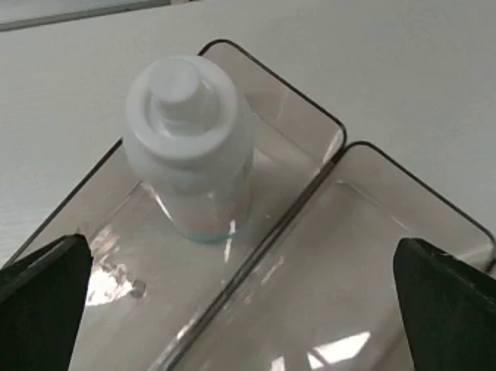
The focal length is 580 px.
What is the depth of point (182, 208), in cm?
21.2
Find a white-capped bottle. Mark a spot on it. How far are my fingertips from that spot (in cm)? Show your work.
Where the fingertips would meet: at (238, 250), depth ≈ 14.9 cm
White-capped bottle: at (190, 148), depth ≈ 16.7 cm
Forward = object depth - fingertip depth = 16.7 - 14.9 = 1.8 cm
Right of the fingertips ≈ -1.4 cm
Down from the fingertips ≈ -2.7 cm
Straight-line distance = sqrt(forward^2 + right^2 + down^2) = sqrt(1.8^2 + (-1.4)^2 + (-2.7)^2) = 3.5 cm
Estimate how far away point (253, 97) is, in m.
0.305
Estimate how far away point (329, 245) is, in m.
0.298
